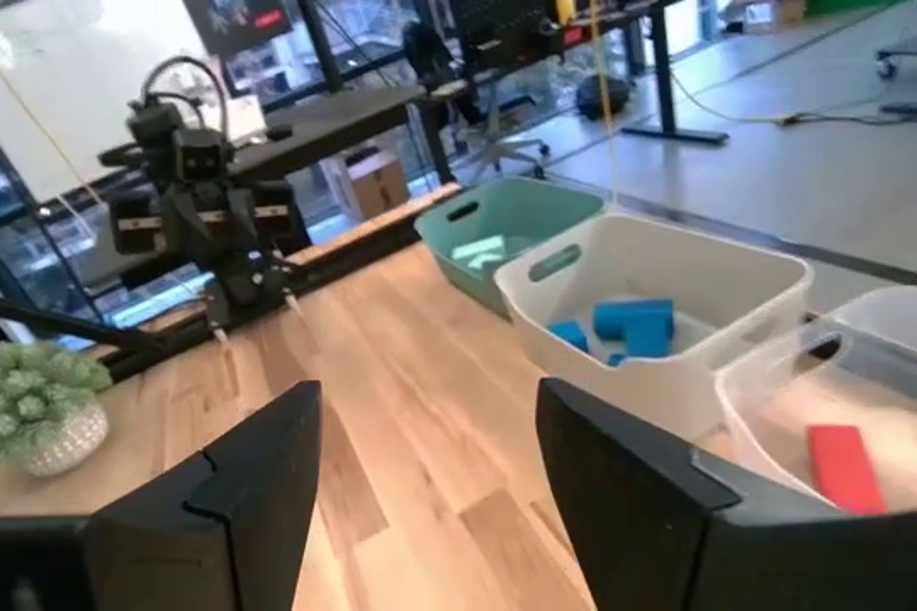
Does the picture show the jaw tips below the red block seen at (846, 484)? No.
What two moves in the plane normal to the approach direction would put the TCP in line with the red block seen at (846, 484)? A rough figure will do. The offset is 23cm right and 13cm down.
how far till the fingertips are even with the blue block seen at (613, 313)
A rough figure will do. Around 33cm forward.
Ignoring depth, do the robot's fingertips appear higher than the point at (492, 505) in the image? Yes.
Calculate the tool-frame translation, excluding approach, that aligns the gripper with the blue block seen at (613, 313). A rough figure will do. Shift 18cm right and 11cm down.
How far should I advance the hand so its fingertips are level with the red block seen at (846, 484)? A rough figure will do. The red block seen at (846, 484): 14cm.
